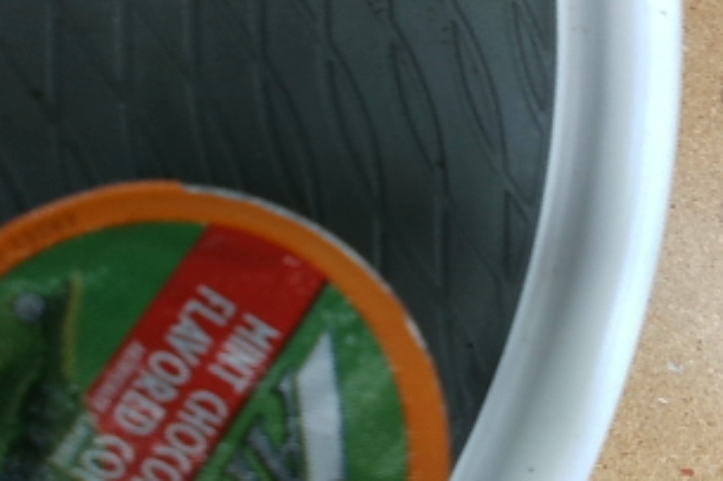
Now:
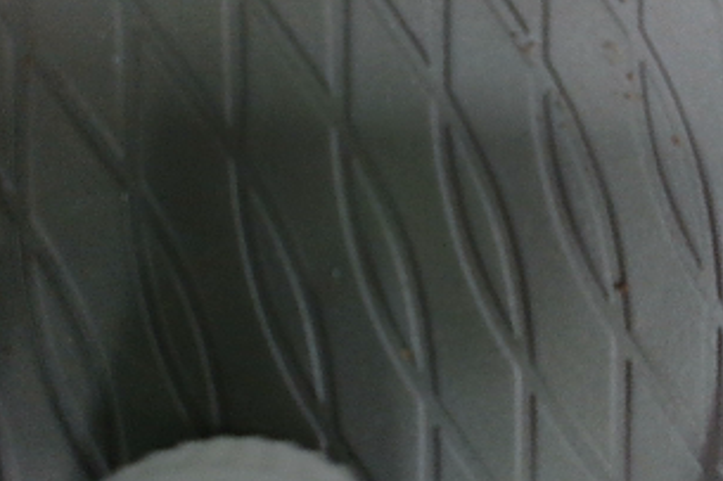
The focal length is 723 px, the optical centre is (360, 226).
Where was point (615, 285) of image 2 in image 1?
[437, 164]
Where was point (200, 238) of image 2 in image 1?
[171, 132]
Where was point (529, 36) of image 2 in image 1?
[380, 4]
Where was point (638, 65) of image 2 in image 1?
[451, 22]
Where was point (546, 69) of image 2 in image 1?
[391, 25]
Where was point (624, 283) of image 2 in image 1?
[444, 163]
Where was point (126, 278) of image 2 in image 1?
[125, 157]
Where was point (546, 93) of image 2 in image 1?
[392, 40]
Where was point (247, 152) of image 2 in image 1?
[200, 78]
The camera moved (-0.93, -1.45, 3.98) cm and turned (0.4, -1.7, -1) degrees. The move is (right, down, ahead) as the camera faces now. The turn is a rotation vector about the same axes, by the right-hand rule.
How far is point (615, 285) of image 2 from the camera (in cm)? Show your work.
Match in image 1: (437, 164)
Lens distortion: small
Without the rotation = (437, 164) rotated by (-0.4, 1.7, 1) degrees = (460, 170)
Disparity in x = 460 - 615 = -155 px
Pixels from centre = 460 - 360 = 100 px
Depth = (focal length * move right - pixels from centre * move ahead) / disparity = (723 * (-0.93) - 100 * 3.98) / (-155) = (-672.39 - 398) / (-155) = -1070.39 / (-155) = 6.9 cm
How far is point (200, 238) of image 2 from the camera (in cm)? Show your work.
Match in image 1: (171, 132)
Lens distortion: small
Without the rotation = (171, 132) rotated by (-0.4, 1.7, 1) degrees = (196, 135)
Disparity in y = 135 - 238 = -103 px
Pixels from centre = 135 - 226 = -91 px
Depth = (focal length * move down - pixels from centre * move ahead) / disparity = (723 * (-1.45) - (-91) * 3.98) / (-103) = (-1048.35 - (-362.18)) / (-103) = -686.17 / (-103) = 6.7 cm
